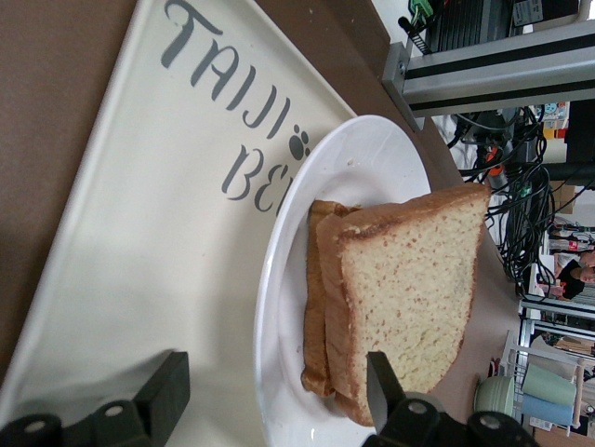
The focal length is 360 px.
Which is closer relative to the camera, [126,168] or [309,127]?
[126,168]

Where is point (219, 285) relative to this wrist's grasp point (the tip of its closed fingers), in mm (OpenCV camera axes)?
(-26, -36, 0)

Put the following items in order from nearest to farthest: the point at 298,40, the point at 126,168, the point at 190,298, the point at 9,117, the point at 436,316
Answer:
the point at 9,117 < the point at 126,168 < the point at 190,298 < the point at 298,40 < the point at 436,316

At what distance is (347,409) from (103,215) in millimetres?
171

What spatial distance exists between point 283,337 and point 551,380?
3.218ft

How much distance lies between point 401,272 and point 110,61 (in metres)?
0.162

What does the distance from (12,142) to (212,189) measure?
7.1 cm

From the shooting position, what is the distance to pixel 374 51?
271 mm

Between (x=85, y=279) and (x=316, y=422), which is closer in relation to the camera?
(x=85, y=279)

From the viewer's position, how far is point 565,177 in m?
0.774

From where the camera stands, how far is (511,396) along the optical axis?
669mm

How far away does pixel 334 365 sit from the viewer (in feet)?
0.664

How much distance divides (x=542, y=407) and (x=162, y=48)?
1.143 metres

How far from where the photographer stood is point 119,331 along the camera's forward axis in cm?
12.8

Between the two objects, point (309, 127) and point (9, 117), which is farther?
point (309, 127)

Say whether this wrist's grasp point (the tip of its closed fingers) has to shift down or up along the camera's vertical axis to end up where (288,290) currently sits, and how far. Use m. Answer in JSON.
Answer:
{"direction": "up", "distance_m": 0.027}

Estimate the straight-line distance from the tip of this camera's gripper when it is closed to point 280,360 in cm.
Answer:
3.6

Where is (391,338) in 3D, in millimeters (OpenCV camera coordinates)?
(52, 63, 206)

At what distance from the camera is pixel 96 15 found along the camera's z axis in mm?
117

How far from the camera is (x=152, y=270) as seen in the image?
5.40 inches

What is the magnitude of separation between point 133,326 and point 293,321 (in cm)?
9.8

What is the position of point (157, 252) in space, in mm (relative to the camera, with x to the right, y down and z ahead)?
(-55, 10, 139)

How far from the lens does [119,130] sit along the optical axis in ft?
0.408

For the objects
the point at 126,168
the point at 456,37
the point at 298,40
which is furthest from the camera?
the point at 456,37

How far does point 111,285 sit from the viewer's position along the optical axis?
12.5 cm

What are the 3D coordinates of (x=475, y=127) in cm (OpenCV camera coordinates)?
(22.3, -12.8, 45.6)

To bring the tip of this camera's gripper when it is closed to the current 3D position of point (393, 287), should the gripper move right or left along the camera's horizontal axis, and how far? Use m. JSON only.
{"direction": "right", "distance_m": 0.061}
